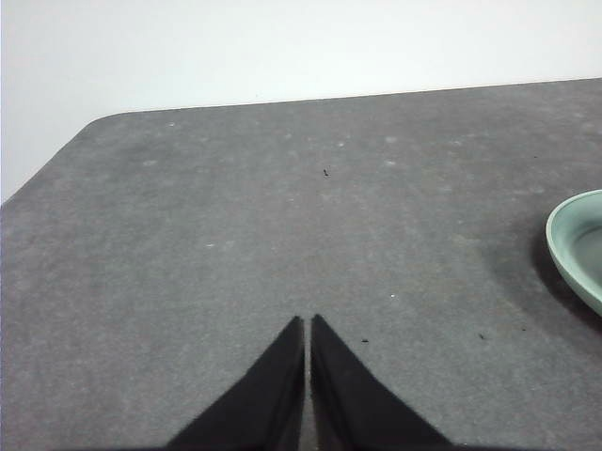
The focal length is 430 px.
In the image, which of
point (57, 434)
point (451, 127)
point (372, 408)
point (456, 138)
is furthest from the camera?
point (451, 127)

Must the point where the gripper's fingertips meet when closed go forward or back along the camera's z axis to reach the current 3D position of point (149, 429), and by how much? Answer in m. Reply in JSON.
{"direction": "forward", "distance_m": 0.102}

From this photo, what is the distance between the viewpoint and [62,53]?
2.068ft

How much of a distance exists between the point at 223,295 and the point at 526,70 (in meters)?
0.646

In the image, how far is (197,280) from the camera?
12.84 inches

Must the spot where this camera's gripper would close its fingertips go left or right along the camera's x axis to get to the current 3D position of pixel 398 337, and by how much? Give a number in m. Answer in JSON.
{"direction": "right", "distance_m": 0.056}

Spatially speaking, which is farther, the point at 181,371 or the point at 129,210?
the point at 129,210

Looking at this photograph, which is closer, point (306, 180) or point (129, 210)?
point (129, 210)

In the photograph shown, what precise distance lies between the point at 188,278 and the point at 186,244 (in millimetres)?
47

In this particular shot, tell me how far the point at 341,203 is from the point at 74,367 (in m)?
0.255

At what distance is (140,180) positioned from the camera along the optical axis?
476 millimetres

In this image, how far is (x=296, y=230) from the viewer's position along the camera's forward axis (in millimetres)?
377

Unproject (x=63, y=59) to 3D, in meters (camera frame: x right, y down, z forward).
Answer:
(-0.362, -0.247, 0.635)

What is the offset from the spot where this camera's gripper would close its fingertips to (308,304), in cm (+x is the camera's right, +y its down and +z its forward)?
(0.0, 2.5, 17.4)

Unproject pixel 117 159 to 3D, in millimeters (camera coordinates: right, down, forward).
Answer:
(-236, -83, 530)

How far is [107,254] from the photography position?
1.182 feet

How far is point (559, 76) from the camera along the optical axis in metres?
0.709

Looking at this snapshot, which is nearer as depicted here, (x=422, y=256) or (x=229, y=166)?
(x=422, y=256)

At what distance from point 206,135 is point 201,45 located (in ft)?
0.511

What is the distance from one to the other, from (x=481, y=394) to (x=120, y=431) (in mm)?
193

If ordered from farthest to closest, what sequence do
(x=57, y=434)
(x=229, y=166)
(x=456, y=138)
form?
(x=456, y=138) > (x=229, y=166) > (x=57, y=434)

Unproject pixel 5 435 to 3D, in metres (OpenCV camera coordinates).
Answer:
(-0.161, 0.112, 0.225)

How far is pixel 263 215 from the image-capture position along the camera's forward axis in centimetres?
40.1

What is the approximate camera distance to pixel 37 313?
304 mm

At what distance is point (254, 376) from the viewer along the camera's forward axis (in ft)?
0.288

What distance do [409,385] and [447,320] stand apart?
0.059 meters

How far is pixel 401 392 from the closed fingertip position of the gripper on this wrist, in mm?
139
